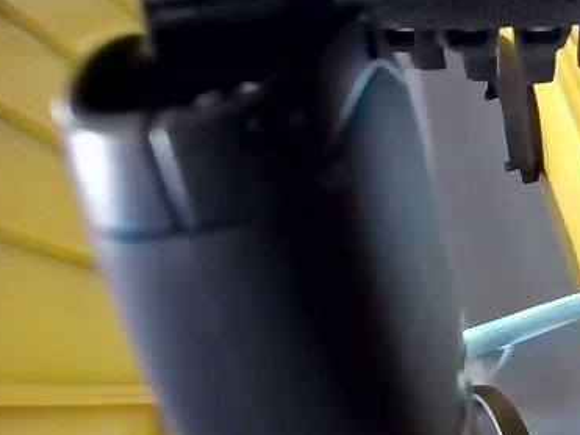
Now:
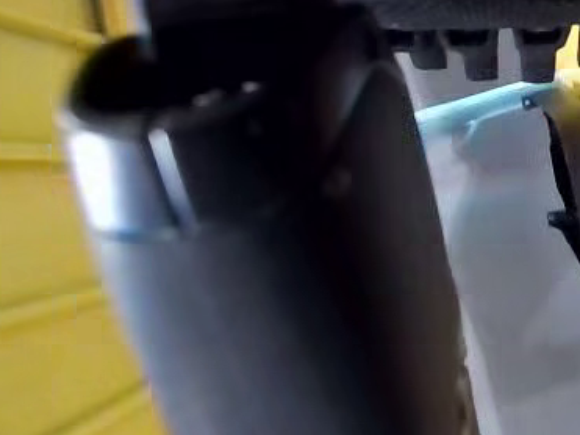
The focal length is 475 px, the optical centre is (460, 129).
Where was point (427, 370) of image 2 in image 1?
on the gripper
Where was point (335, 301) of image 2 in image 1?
on the gripper
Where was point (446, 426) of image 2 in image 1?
on the gripper
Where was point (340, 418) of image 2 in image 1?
moved
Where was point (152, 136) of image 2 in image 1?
on the gripper
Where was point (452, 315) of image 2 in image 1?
on the gripper
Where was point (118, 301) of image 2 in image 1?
on the gripper
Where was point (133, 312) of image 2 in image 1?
on the gripper
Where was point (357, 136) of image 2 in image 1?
on the gripper
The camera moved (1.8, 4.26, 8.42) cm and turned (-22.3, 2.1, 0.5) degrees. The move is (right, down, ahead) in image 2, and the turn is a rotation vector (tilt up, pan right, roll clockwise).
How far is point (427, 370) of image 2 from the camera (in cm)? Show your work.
Same point in image 1: it moves with the camera, so can't triangulate
Estimated depth ≈ 6.9 cm
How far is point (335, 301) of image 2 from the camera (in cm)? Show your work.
Same point in image 1: it moves with the camera, so can't triangulate
Estimated depth ≈ 6.1 cm
